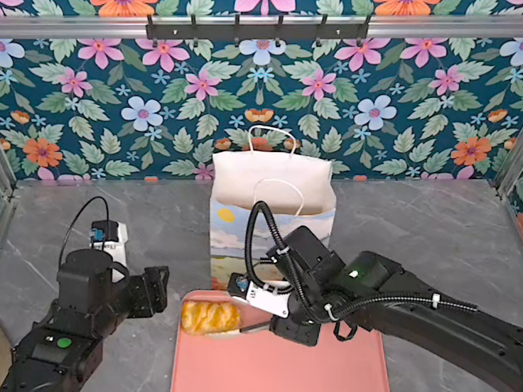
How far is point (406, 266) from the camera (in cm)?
108.8
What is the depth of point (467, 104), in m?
1.103
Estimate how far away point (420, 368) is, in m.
0.937
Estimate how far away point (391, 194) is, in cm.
123.0
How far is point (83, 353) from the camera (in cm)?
59.9
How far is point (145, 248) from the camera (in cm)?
111.8
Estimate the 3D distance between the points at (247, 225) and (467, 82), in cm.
65.7
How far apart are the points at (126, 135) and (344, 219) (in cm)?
52.2
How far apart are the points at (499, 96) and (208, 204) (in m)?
0.690
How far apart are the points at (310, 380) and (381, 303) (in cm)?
40.5
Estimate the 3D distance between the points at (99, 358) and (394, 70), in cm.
79.4
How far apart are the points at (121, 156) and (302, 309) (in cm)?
68.1
